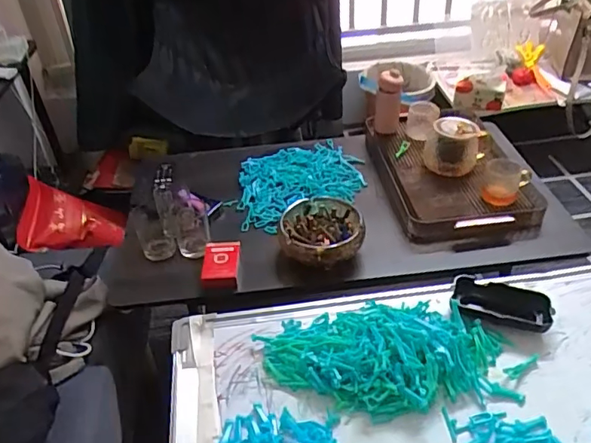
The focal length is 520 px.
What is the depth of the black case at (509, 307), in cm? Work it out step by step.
Opposite edges: (453, 291), (554, 314)
True span ≈ 12.0 cm
Span in pixels = sqrt((554 - 453)^2 + (314 - 291)^2) = 104 px
Depth = focal length * true span / span in pixels = 520 * 12.0 / 104 = 60.0 cm
